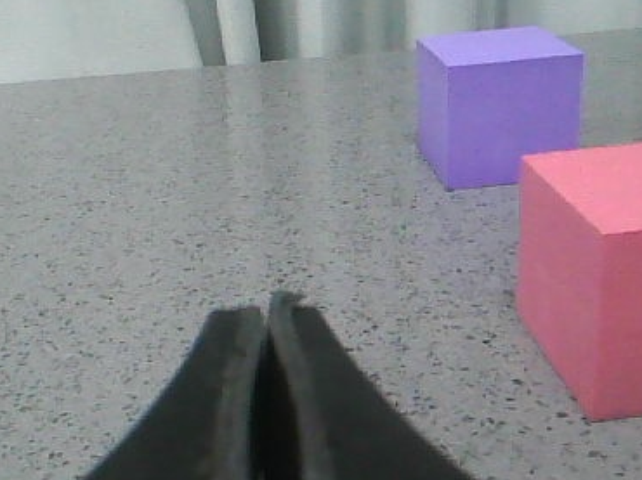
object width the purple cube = 7.7 cm.
